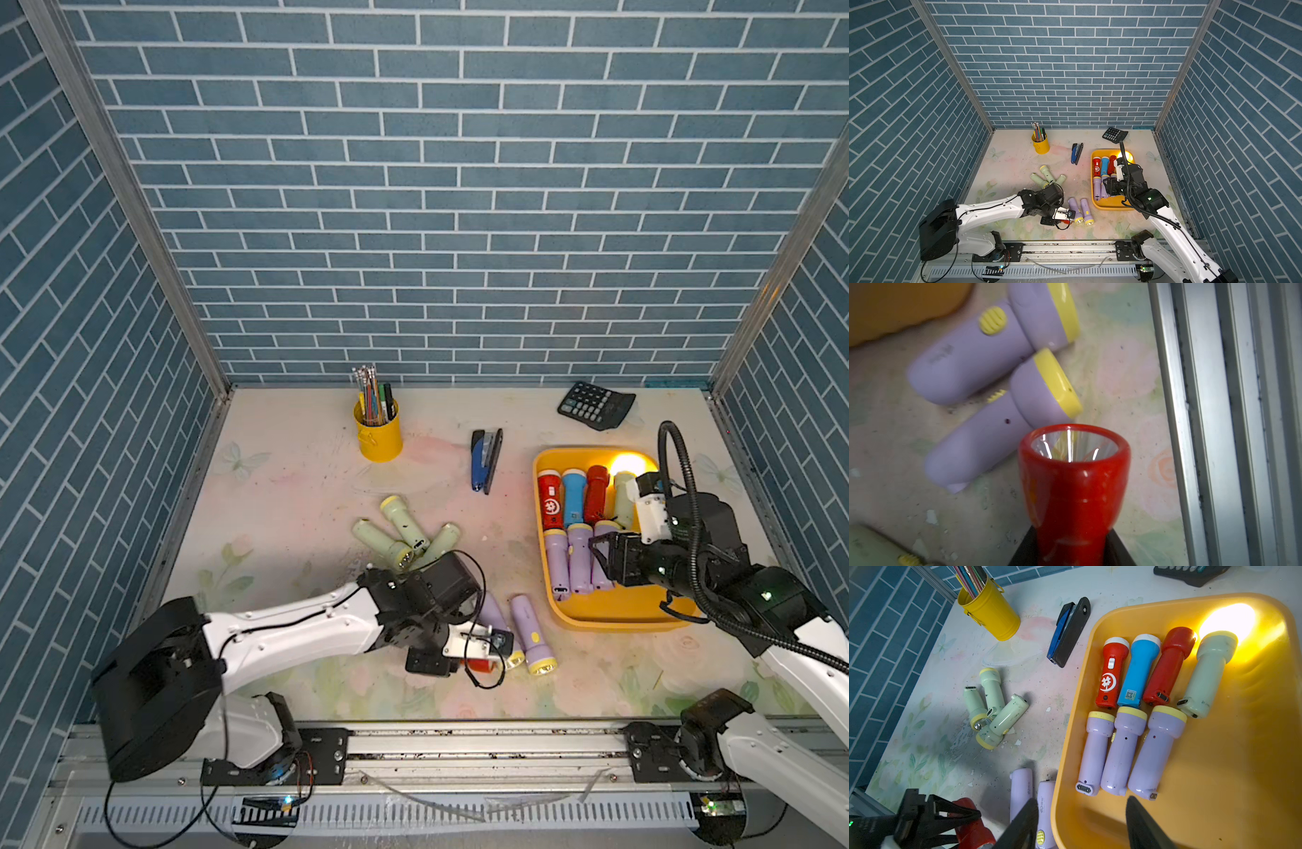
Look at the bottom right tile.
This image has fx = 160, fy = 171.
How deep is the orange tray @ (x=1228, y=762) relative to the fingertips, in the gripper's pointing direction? The along-axis distance from the fingertips to the orange tray @ (x=1228, y=762) works out to 105 millimetres.
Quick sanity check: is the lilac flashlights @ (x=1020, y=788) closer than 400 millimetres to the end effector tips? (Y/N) Y.
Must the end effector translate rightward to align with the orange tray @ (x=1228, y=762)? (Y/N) Y.
